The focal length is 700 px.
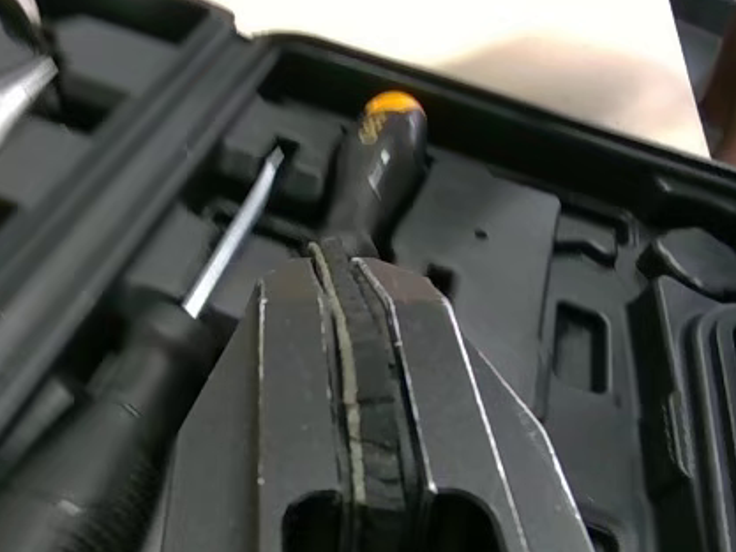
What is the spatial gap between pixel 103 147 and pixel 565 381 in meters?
0.14

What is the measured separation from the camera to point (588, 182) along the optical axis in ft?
0.79

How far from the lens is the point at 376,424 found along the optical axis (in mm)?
61

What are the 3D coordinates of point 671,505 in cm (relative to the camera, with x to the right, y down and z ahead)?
(6.5, 4.9, 15.2)

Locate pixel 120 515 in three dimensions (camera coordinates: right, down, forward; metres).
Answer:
(-0.042, 0.041, 0.113)

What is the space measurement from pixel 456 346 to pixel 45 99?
0.18m

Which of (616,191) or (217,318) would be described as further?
(616,191)

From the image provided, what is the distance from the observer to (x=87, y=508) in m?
0.11

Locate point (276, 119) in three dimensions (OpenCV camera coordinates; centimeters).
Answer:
(-2.9, -4.9, 21.8)

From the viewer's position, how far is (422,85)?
0.24 metres

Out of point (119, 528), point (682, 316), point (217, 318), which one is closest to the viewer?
point (119, 528)

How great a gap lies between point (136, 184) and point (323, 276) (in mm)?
112

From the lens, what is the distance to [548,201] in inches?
8.49

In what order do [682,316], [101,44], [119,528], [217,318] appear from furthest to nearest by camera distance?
[101,44]
[682,316]
[217,318]
[119,528]

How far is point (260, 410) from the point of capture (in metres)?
0.06

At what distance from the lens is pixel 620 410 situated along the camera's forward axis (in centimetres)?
17.1

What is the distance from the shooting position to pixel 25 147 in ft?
0.59

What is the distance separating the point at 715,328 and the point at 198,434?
0.16 meters

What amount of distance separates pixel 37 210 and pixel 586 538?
14.6cm

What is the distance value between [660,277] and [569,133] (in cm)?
6.4

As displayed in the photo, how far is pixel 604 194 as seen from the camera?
23.9 cm

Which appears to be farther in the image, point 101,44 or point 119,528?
point 101,44

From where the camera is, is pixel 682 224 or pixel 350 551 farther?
pixel 682 224
